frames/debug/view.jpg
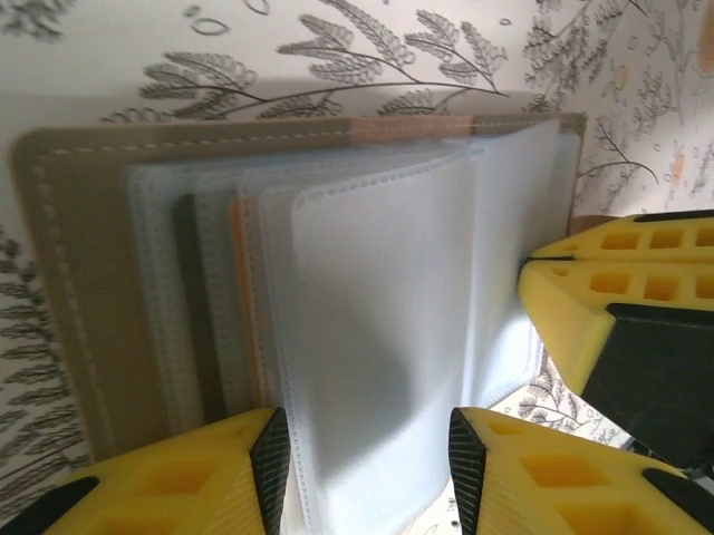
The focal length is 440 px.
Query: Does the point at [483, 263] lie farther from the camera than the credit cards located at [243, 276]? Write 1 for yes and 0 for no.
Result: 1
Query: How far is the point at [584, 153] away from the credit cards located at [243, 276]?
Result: ~0.145 m.
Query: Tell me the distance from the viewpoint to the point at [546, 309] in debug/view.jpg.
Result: ~0.135 m.
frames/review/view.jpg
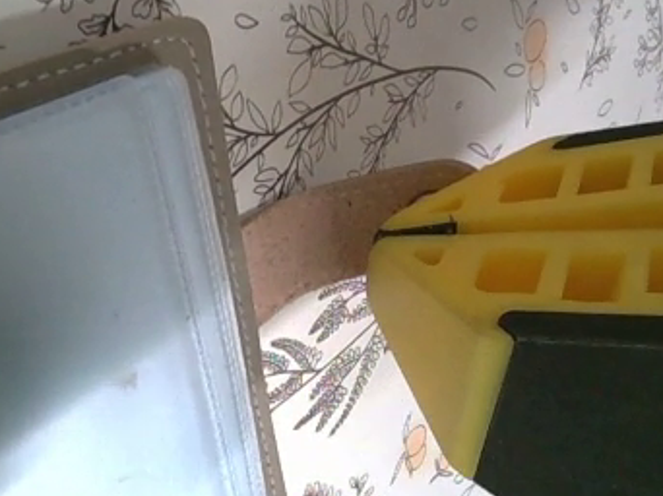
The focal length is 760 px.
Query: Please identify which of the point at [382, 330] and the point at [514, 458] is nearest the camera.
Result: The point at [514, 458].
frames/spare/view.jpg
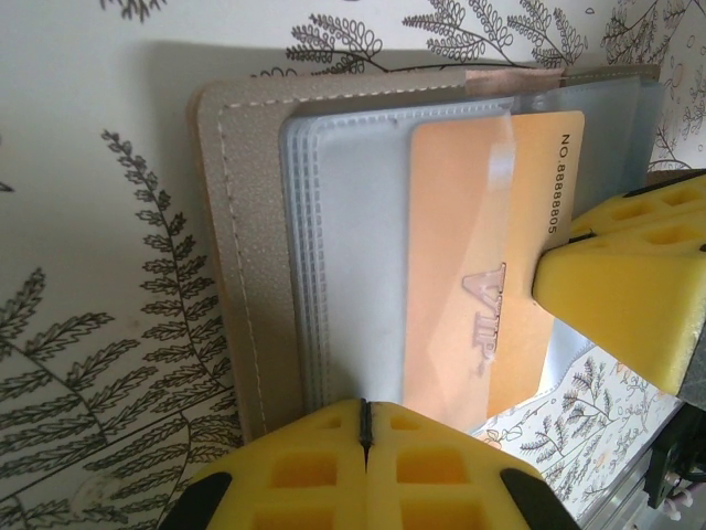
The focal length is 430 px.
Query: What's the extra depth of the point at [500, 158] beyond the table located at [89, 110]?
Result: ~0.037 m.
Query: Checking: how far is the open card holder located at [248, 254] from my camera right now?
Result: ~0.068 m.
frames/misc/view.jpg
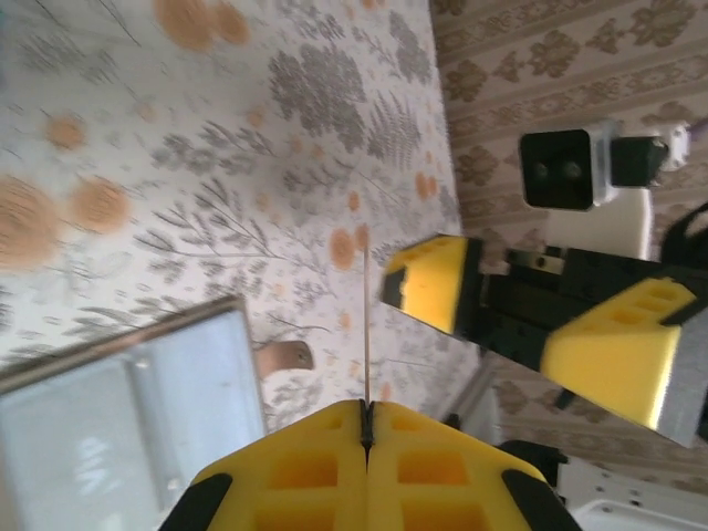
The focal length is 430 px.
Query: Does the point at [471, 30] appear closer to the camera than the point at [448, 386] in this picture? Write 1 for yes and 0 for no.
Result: 0
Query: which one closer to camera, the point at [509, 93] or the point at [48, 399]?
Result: The point at [48, 399].
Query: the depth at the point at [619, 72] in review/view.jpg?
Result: ~0.273 m.
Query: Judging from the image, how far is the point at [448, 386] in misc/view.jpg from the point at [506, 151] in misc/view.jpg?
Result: ~0.390 m.
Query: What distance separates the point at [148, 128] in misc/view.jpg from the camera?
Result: ~0.249 m.
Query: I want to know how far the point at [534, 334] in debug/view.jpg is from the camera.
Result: ~0.169 m.
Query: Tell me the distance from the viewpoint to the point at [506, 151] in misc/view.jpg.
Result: ~0.705 m.
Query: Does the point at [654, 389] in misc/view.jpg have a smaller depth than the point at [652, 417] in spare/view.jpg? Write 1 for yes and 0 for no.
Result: 1
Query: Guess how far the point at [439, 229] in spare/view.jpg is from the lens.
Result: ~0.090 m.
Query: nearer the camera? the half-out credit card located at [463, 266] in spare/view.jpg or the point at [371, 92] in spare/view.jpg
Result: The point at [371, 92] in spare/view.jpg.
